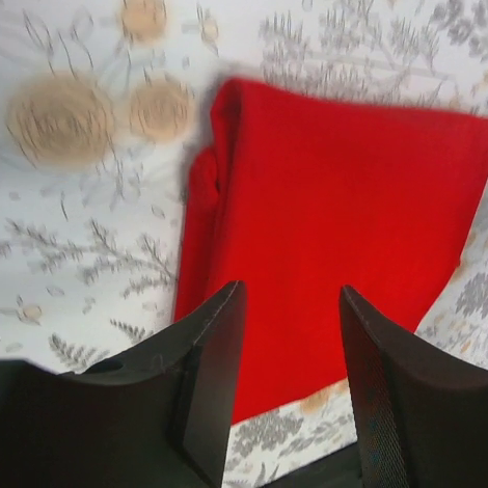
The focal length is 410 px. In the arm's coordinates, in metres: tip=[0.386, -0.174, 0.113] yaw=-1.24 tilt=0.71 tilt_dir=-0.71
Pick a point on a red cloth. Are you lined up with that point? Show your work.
Red cloth: at (318, 196)
Where the gripper would land if lowered straight down: (193, 210)
Gap right in the picture ≈ 0.070 m
Gap up in the picture ≈ -0.006 m (as if seen from straight overhead; perspective puts the point's pixel above the landing spot)
Picture right, in the arm's axes = (cos(yaw), sin(yaw)) = (cos(-1.24), sin(-1.24)) = (0.325, -0.946)
Picture up, in the arm's axes = (-sin(yaw), cos(yaw)) = (0.946, 0.325)
Move = gap right × picture right + gap up × picture up = 0.070 × (0.325, -0.946) + (-0.006) × (0.946, 0.325) = (0.017, -0.068) m
Goal = tip + move = (0.386, -0.174) + (0.017, -0.068) = (0.403, -0.242) m
Distance to move = √(0.017² + (-0.068)²) = 0.070 m
Lined up (within 0.02 m)? 0.070 ≥ 0.02, so no
